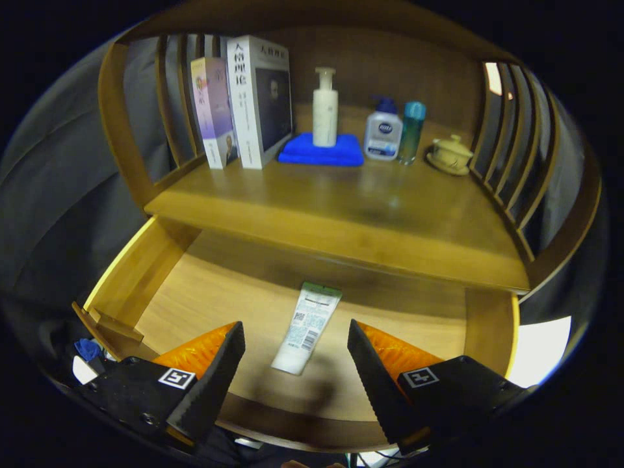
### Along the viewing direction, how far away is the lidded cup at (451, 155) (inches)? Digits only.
11.6

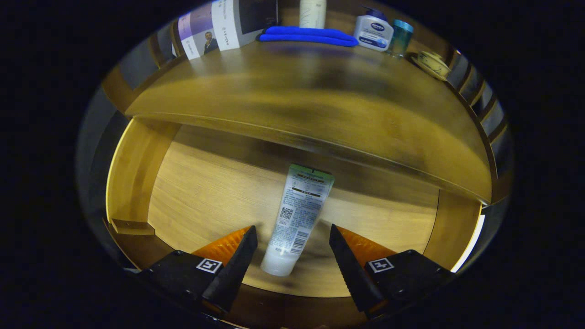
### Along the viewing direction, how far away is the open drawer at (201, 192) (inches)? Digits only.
7.1

